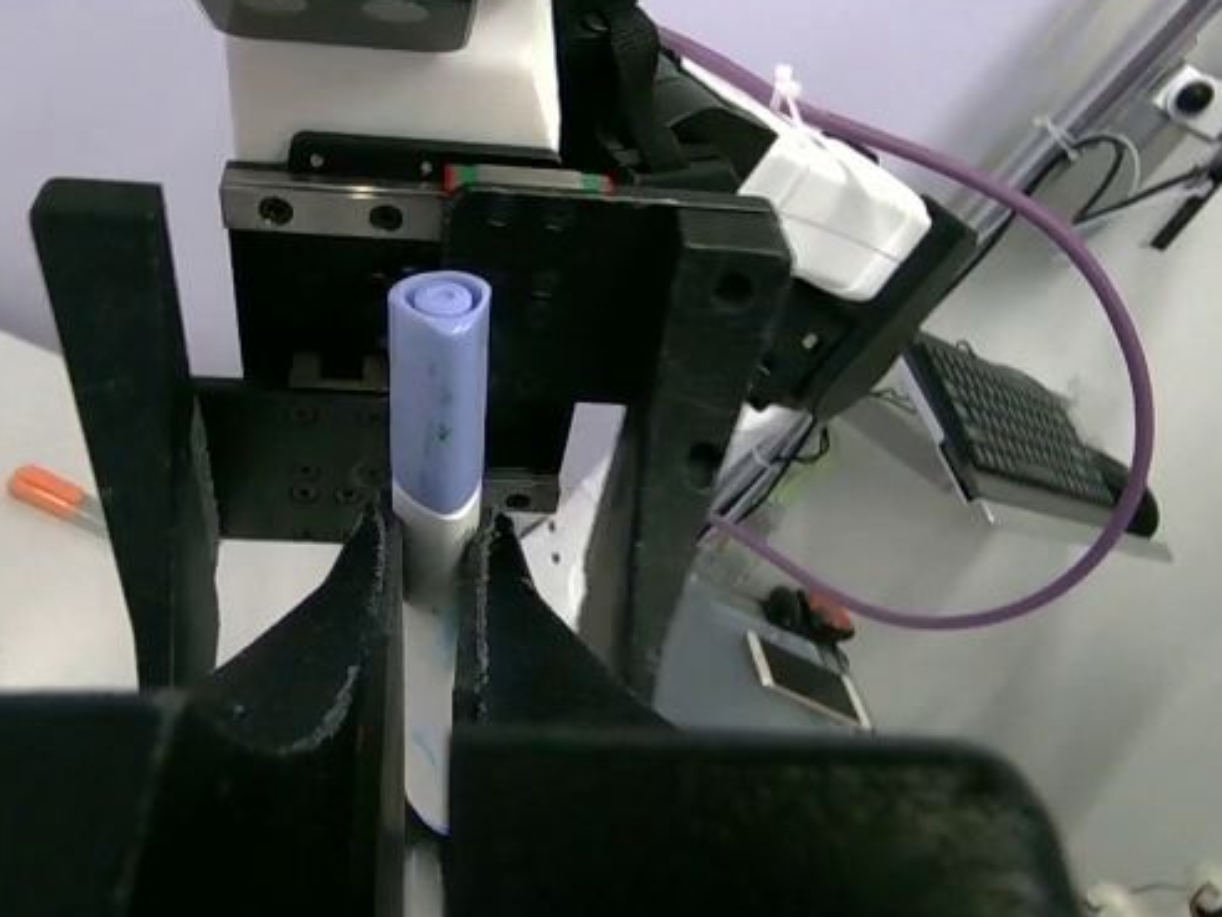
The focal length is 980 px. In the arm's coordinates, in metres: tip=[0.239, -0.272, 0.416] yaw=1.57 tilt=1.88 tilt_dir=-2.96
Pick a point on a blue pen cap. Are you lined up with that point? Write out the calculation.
Blue pen cap: at (438, 309)
Going straight down, the gripper lands: below the image
Offset right in the image ≈ -0.020 m
Offset up in the image ≈ -0.012 m (measured in the arm's xy plane; from this camera angle, the point appears above the landing spot)
Image right, in the arm's axes = (cos(yaw), sin(yaw)) = (cos(1.57), sin(1.57)) = (0.001, 1.000)
Image up, in the arm's axes = (-sin(yaw), cos(yaw)) = (-1.000, 0.001)
Move = offset right × image right + offset up × image up = -0.020 × (0.001, 1.000) + (-0.012) × (-1.000, 0.001) = (0.012, -0.020) m
Goal = tip + move = (0.239, -0.272) + (0.012, -0.020) = (0.251, -0.292) m
Length of the move = √(0.012² + (-0.020)²) = 0.023 m
Lined up (within 0.02 m)? 0.023 ≥ 0.02, so no
